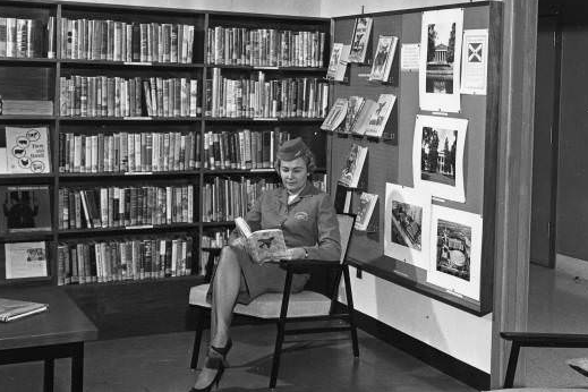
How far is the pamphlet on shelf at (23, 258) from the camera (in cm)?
625.4
